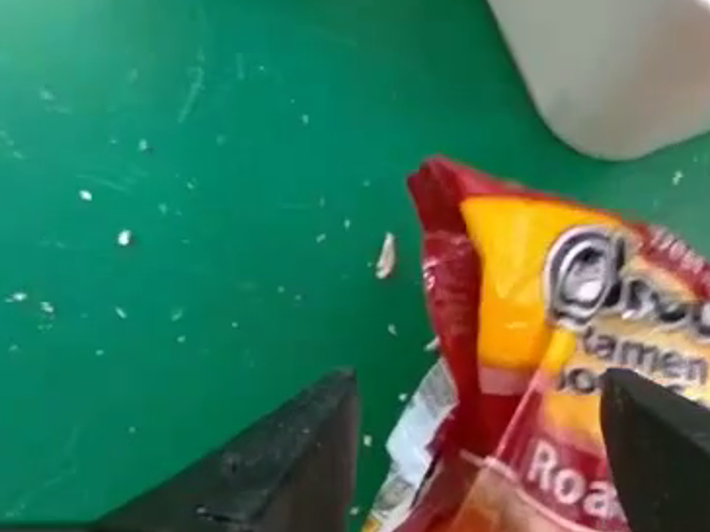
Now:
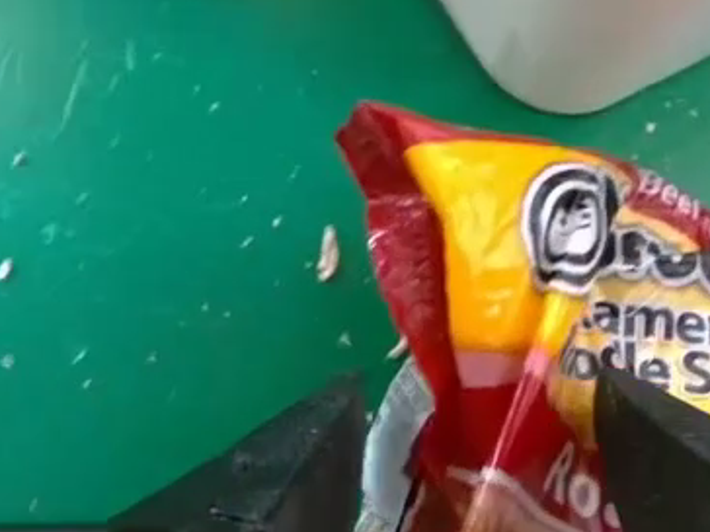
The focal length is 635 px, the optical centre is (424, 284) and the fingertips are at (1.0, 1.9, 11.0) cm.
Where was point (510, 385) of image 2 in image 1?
[516, 396]
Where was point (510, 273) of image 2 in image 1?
[529, 309]
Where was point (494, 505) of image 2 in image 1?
[491, 485]
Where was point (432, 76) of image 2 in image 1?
[492, 109]
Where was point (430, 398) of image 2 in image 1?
[454, 394]
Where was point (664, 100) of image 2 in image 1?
[692, 155]
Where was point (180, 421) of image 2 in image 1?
[252, 380]
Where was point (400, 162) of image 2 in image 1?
[456, 209]
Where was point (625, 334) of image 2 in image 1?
[618, 362]
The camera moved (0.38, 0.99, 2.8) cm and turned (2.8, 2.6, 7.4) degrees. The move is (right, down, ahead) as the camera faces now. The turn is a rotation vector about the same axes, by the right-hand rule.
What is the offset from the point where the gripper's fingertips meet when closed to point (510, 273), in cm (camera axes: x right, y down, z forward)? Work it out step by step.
Match in image 1: (529, 309)
Lens distortion: small
Corrected for the turn = (529, 309) rotated by (-2.8, -2.6, -7.4) degrees = (504, 328)
Disparity in y = 328 - 273 = 55 px
Pixels from centre = 328 - 284 = 44 px
Depth = (focal length * move down - pixels from centre * move ahead) / disparity = (635 * 0.99 - 44 * 2.8) / 55 = (628.65 - 123.2) / 55 = 505.45 / 55 = 9.2 cm
Right of the camera = (x - centre x) * depth / focal length = (510 - 424) * 9.2 / 635 = 1.2 cm
Down from the camera = (y - centre y) * depth / focal length = (273 - 284) * 9.2 / 635 = -0.2 cm
Offset = (right, down, depth) - fingertips = (1.2, -0.2, 9.2) - (1.0, 1.9, 11.0) = (0.2, -2.1, -1.8) cm
Would closing now pinch that exact spot? no
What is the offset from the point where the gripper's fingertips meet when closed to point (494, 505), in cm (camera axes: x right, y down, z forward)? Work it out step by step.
Match in image 1: (491, 485)
Lens distortion: small
Corrected for the turn = (491, 485) rotated by (-2.8, -2.6, -7.4) degrees = (491, 510)
Disparity in y = 510 - 505 = 5 px, too small to triangulate
Depth by eye ~ 9.3 cm
Right of the camera = (x - centre x) * depth / focal length = (494 - 424) * 9.3 / 635 = 1.0 cm
Down from the camera = (y - centre y) * depth / focal length = (505 - 284) * 9.3 / 635 = 3.2 cm
Offset = (right, down, depth) - fingertips = (1.0, 3.2, 9.3) - (1.0, 1.9, 11.0) = (0.0, 1.3, -1.7) cm
Would closing now pinch that exact spot? yes
